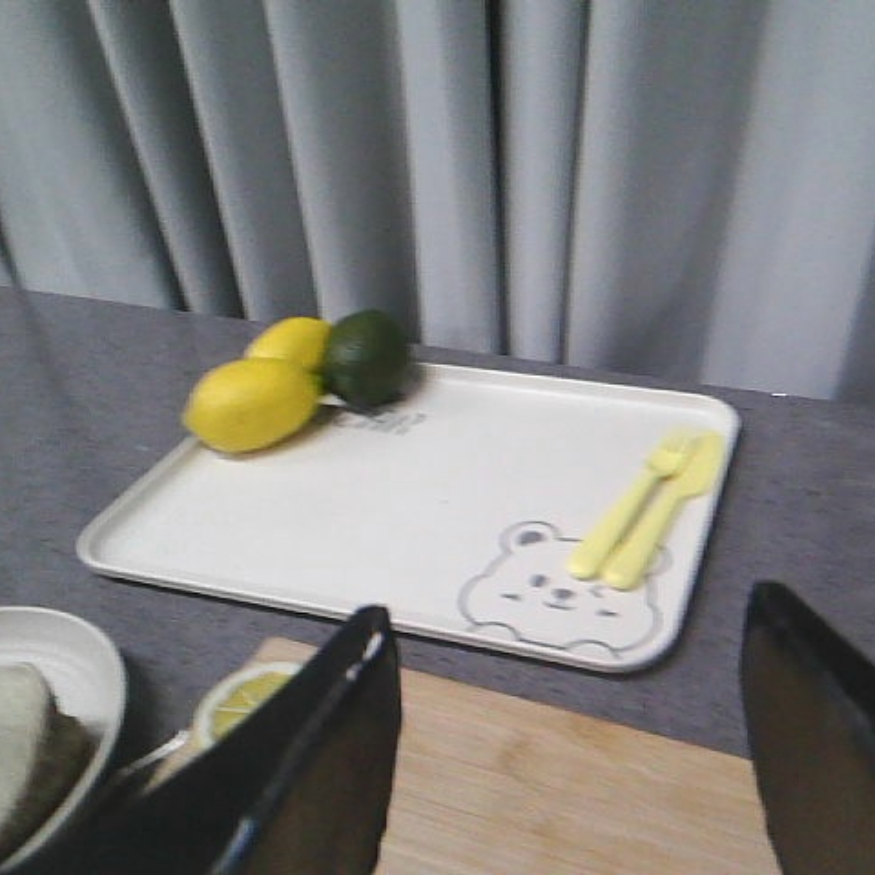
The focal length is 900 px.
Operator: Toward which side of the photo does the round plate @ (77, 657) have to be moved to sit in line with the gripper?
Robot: right
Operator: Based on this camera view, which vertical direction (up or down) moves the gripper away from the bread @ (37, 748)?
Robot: up
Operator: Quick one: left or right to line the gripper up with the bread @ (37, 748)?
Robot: left
